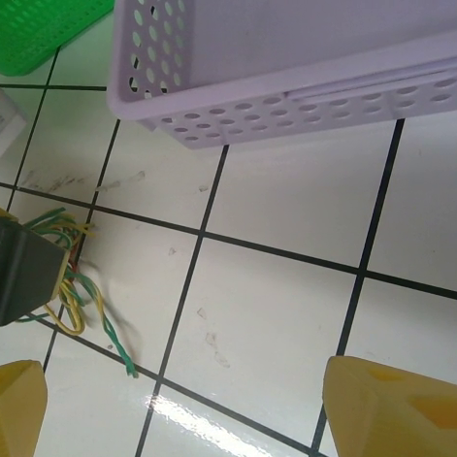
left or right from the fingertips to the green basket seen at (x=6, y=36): left
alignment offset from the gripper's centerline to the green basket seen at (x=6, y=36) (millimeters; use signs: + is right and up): -143, 81
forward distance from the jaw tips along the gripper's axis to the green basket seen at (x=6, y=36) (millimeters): 287
